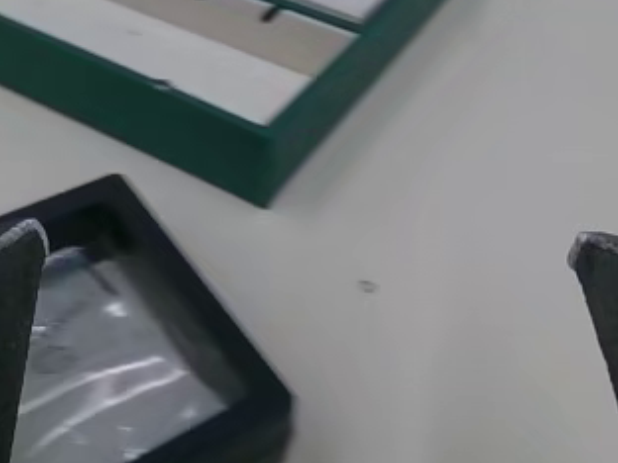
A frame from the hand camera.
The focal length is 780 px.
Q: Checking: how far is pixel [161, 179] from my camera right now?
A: Around 19.5 centimeters.
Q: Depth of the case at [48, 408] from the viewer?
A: Estimated at 14.0 centimeters.
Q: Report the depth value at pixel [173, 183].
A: I'd estimate 19.4 centimeters.
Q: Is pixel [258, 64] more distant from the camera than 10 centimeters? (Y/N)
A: Y
